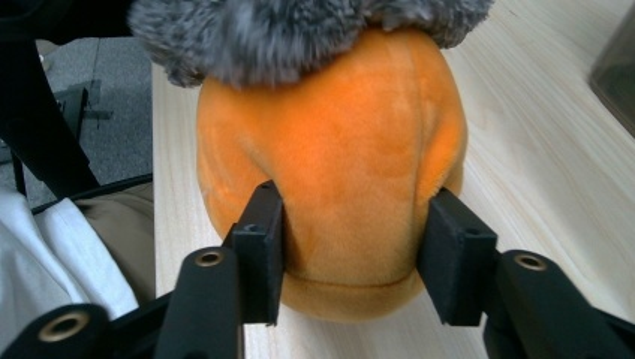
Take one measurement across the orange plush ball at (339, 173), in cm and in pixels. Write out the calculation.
True span ≈ 6.7 cm
Edges: (309, 75), (382, 314)
Span in the image = √((382 − 309)² + (314 − 75)²) = 250 px
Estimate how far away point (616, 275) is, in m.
0.178
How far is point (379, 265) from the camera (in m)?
0.084
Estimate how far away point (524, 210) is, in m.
0.202
